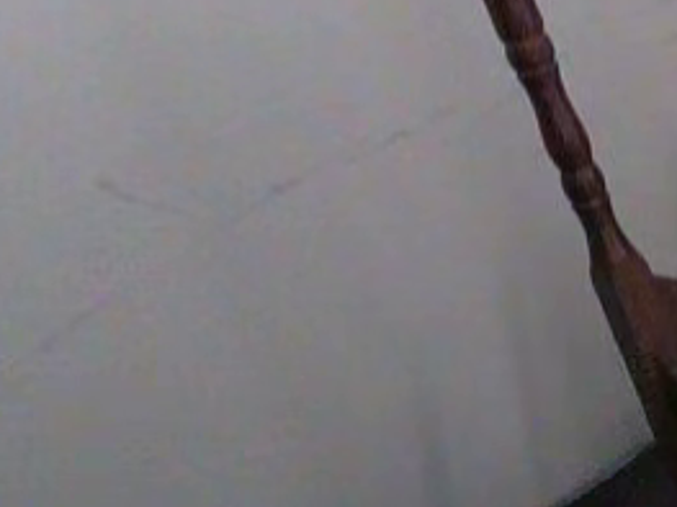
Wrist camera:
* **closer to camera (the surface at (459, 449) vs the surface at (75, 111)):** The surface at (75, 111).
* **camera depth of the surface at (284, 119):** 15 inches.
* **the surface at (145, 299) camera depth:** 15 inches.
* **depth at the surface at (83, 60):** 14 inches.
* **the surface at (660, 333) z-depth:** 9 inches.
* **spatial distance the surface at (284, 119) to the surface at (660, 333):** 7 inches.
